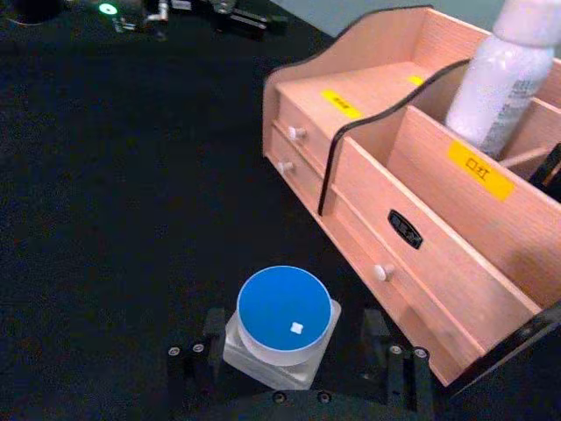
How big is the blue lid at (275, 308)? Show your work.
True size ≈ 5.2 cm
Endpoints: (237, 308), (330, 308)
Size in the image = 330 - 237 = 93 px
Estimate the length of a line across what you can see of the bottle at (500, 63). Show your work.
True size ≈ 4.3 cm
Endpoints: (477, 50), (539, 86)
Size in the image = sqrt((539 - 477)^2 + (86 - 50)^2) = 72 px
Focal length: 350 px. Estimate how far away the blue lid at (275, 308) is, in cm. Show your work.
Depth = focal length * true size / size in the image = 350 * 5.2 / 93 = 19.6 cm
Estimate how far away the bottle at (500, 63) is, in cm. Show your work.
Depth = focal length * true size / size in the image = 350 * 4.3 / 72 = 20.9 cm
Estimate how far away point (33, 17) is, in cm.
35.2
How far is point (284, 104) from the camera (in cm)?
32.1
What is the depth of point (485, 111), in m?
0.223
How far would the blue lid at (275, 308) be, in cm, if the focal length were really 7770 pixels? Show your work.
Depth = focal length * true size / size in the image = 7770 * 5.2 / 93 = 434.5 cm
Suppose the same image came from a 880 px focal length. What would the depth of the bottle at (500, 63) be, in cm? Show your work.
Depth = focal length * true size / size in the image = 880 * 4.3 / 72 = 52.6 cm
